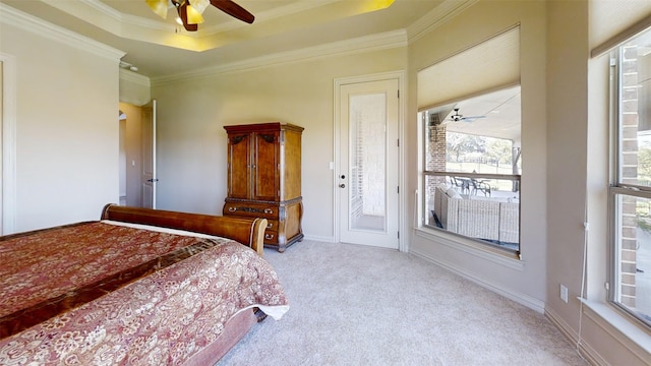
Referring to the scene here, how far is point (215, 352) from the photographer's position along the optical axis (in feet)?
4.81

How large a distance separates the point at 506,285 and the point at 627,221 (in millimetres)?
1048

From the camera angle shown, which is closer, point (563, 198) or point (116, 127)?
point (563, 198)

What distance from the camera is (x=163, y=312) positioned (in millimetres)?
1147

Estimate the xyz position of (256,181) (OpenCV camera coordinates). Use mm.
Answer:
(-934, -21, 3584)

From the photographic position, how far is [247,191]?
11.9 feet

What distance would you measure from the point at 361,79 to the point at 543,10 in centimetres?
200

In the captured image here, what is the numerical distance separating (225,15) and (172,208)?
133 inches

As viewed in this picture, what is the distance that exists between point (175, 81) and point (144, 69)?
0.47 m

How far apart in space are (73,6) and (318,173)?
135 inches

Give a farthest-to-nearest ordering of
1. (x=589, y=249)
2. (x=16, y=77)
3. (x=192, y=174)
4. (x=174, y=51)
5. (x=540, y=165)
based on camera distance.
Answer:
1. (x=192, y=174)
2. (x=174, y=51)
3. (x=16, y=77)
4. (x=540, y=165)
5. (x=589, y=249)

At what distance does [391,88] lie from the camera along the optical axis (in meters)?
3.53

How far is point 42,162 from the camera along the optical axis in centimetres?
311

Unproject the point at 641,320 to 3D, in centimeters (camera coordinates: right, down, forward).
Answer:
(170, 74, 142)

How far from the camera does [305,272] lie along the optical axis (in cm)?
284

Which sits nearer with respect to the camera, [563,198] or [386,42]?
[563,198]

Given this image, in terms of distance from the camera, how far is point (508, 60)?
2.32 m

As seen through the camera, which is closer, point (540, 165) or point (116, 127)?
point (540, 165)

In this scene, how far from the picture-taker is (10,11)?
2.82m

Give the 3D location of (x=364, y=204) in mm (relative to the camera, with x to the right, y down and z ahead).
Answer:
(559, 312, 3762)

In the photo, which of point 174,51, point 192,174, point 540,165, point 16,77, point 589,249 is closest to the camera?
point 589,249

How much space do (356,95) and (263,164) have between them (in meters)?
1.61

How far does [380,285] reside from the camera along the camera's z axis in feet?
8.39
